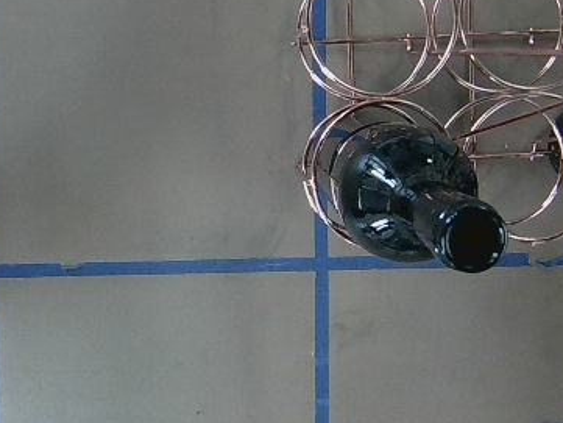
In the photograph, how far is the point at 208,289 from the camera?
52.9cm

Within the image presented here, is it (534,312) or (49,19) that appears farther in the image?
(534,312)

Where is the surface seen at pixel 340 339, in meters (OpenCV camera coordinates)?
(0.044, 0.094, 0.539)

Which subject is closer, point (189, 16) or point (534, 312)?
point (189, 16)

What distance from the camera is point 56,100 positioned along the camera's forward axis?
0.51 m

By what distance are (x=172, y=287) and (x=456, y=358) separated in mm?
217

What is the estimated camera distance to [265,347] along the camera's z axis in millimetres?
537

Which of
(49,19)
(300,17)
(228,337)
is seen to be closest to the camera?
(300,17)

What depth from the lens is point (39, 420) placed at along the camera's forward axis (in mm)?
534

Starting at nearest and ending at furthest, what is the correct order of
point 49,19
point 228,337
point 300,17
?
point 300,17 → point 49,19 → point 228,337

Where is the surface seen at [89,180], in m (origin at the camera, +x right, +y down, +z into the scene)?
(-0.138, -0.022, 0.514)

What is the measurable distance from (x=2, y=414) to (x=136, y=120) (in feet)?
0.78

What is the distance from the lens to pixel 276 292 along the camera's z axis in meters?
0.53

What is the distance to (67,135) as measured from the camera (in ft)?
1.67

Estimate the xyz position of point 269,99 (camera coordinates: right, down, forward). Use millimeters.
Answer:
(-9, -81, 514)

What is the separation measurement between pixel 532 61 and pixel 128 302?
34.1 cm

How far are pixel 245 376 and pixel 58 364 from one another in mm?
137

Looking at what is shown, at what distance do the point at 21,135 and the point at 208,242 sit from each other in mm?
154

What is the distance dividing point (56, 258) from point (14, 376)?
93 millimetres

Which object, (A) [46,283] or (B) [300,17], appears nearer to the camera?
(B) [300,17]

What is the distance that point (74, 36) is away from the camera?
0.50 meters

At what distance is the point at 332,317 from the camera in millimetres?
537

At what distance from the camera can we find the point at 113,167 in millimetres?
514
